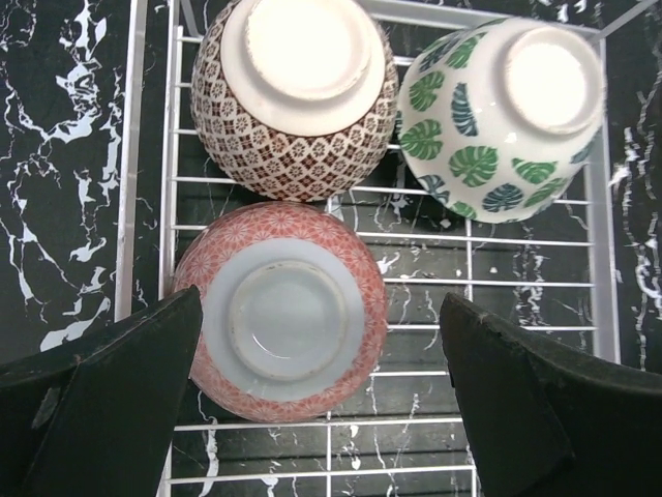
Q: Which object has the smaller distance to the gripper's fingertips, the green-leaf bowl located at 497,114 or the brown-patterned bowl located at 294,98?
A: The brown-patterned bowl
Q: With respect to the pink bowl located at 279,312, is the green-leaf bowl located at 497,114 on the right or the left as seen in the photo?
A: Right
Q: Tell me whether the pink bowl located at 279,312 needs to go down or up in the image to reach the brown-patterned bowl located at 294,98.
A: Up
